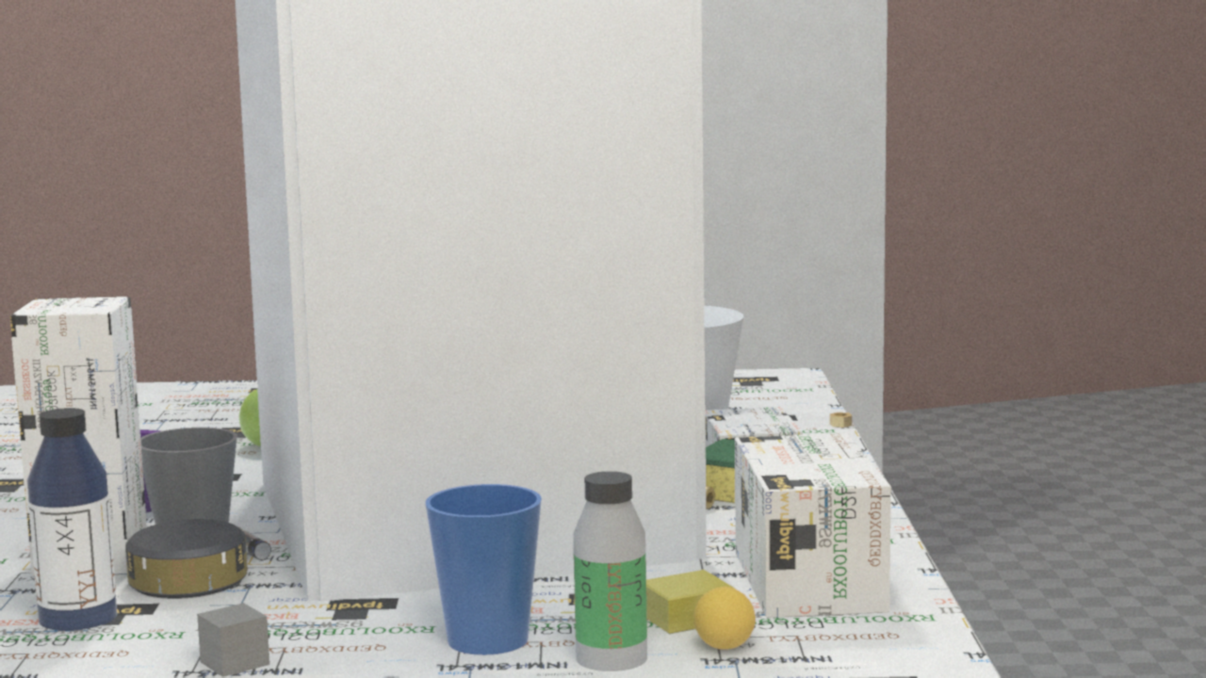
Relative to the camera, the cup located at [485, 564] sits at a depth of 1.20 m.
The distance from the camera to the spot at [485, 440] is 1.34 m.
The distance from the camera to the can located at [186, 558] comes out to 1.33 m.
